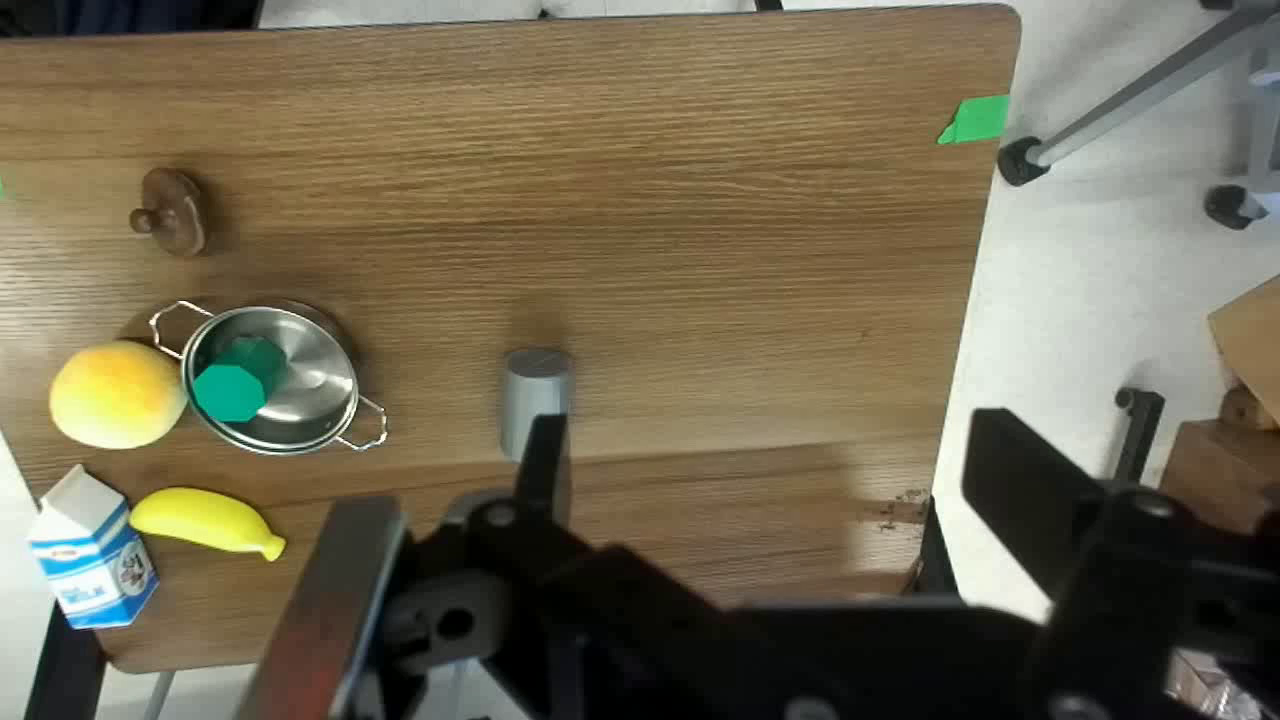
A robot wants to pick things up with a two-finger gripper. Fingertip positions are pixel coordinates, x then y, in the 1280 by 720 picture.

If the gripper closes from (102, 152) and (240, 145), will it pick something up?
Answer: No

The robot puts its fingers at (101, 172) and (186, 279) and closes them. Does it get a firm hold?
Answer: No

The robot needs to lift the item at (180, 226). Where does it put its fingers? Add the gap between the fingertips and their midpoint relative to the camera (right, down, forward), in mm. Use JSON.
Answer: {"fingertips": [[141, 150], [226, 258]], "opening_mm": 66, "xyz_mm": [-248, -85, 399]}

